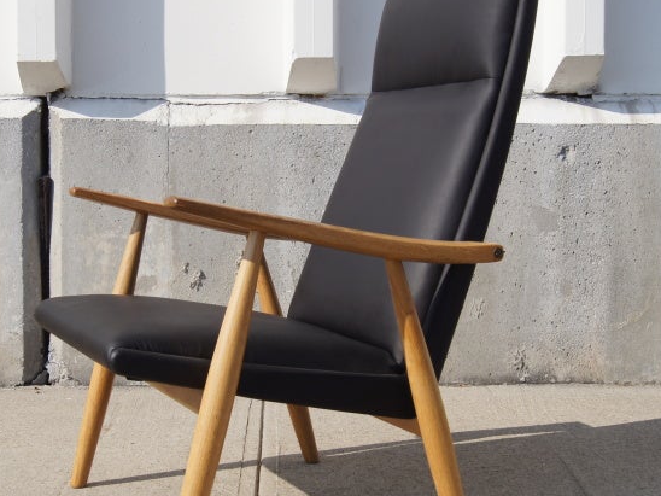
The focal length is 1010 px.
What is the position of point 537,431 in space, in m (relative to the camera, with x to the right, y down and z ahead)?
(0.61, 0.55, 3.05)

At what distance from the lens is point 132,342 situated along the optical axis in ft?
5.99

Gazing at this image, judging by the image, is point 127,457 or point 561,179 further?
point 561,179

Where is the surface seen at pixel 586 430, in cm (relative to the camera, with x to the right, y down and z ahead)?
(76, 55, 308)

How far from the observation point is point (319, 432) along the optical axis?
303 cm

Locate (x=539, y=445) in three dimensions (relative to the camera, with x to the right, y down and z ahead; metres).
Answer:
(0.59, 0.56, 2.88)

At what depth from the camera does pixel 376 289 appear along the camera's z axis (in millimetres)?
2300

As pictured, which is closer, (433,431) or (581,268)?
(433,431)

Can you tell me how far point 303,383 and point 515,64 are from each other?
0.85 meters

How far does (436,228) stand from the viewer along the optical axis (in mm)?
2181

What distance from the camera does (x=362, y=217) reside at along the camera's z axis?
8.11 ft

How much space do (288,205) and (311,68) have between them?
506mm

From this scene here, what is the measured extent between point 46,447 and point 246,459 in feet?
1.97

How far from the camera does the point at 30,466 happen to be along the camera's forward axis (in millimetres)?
2637

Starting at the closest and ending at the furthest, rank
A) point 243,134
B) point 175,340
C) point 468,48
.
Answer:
1. point 175,340
2. point 468,48
3. point 243,134

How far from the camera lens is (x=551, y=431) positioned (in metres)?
3.06

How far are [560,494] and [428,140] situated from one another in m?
0.90

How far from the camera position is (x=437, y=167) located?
2284 millimetres

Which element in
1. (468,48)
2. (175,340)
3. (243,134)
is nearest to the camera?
(175,340)

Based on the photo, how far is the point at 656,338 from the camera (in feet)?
12.4

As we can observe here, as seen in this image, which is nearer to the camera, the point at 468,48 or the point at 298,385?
the point at 298,385

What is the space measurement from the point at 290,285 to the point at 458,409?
794 mm

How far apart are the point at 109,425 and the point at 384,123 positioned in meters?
1.30
